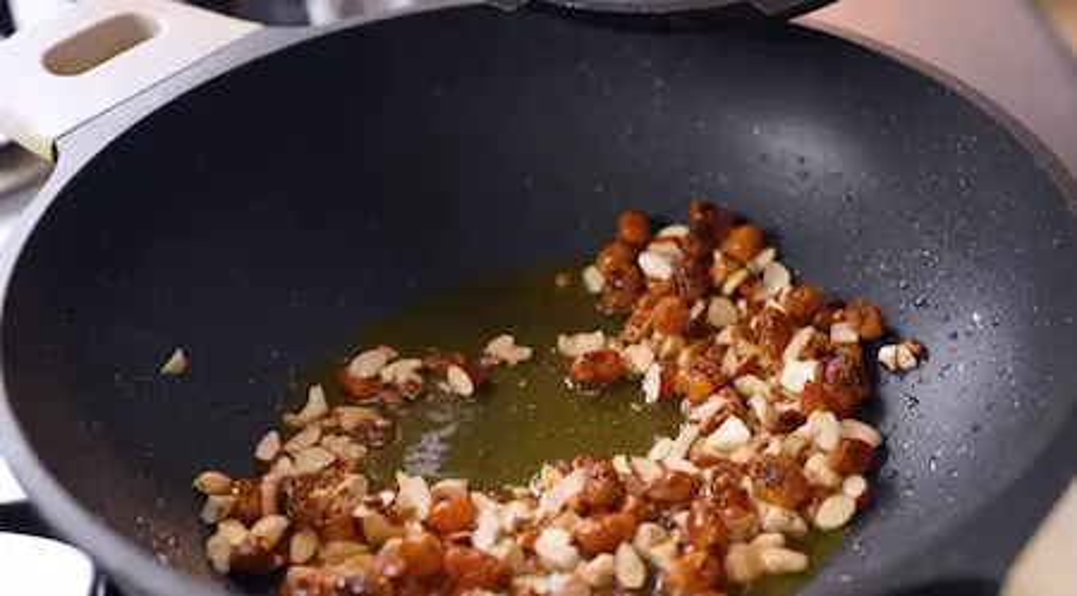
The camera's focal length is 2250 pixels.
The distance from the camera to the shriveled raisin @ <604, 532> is 564 mm.
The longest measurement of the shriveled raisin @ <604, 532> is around 16 mm.
